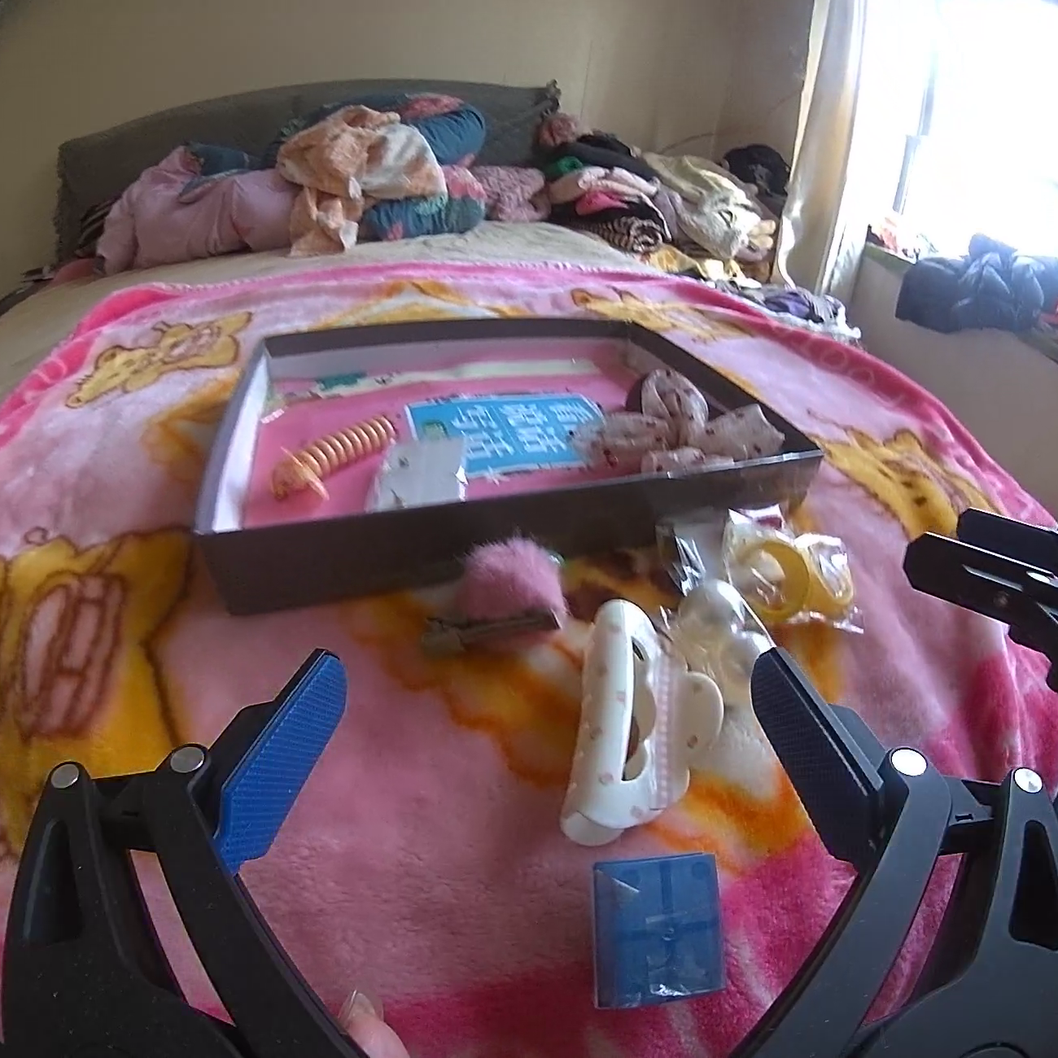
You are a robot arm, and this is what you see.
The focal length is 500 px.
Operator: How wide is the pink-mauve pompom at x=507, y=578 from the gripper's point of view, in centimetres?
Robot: 3.2cm.
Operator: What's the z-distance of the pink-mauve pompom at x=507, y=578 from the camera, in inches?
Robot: 6.1in.
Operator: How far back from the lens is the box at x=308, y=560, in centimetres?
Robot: 16.1cm.
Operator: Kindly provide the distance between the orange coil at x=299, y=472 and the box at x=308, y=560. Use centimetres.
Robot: 6.9cm.
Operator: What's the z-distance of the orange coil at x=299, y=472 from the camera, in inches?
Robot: 8.3in.
